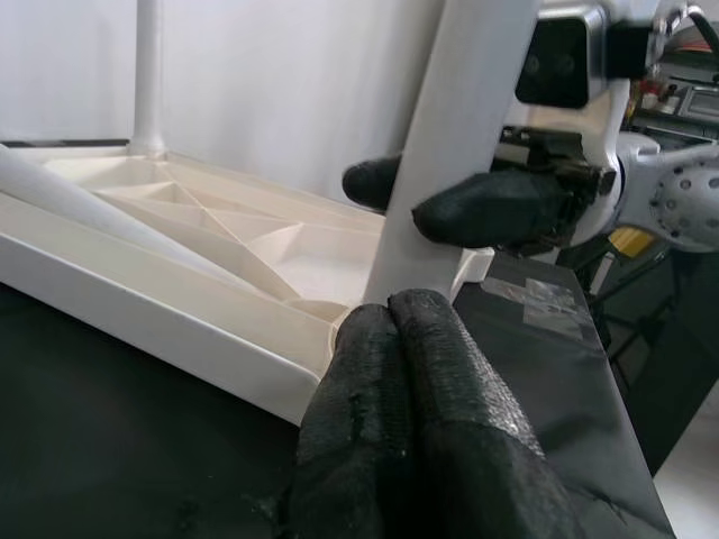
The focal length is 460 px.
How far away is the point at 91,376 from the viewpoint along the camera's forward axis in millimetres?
210

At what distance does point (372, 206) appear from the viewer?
0.195 meters

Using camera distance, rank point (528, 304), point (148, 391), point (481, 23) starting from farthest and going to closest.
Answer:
point (528, 304)
point (148, 391)
point (481, 23)

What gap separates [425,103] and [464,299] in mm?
282

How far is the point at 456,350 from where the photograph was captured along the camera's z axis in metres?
0.068

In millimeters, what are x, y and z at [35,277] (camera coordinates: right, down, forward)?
(-177, 5, 245)

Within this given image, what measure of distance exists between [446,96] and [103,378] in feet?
0.633

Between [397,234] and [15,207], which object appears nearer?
[397,234]

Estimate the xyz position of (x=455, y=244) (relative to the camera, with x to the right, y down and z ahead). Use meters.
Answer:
(0.032, -0.008, 0.164)

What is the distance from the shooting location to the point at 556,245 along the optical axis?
20.3 cm

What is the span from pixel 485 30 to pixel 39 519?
0.213 metres

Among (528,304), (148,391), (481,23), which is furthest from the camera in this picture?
(528,304)

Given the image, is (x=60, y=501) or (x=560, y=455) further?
(x=560, y=455)

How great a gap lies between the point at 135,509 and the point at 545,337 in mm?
325

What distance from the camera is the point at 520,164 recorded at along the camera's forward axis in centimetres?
21.5

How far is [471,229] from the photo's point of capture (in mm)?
160

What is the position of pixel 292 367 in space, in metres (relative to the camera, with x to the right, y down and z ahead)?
(-0.031, 0.042, 0.195)

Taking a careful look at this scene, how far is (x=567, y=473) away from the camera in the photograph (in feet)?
0.729

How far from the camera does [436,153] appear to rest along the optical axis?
16.5cm

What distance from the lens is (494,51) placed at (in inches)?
5.94

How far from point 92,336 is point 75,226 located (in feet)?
0.205

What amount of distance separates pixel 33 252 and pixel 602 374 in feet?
1.228

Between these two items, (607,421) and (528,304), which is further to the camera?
(528,304)
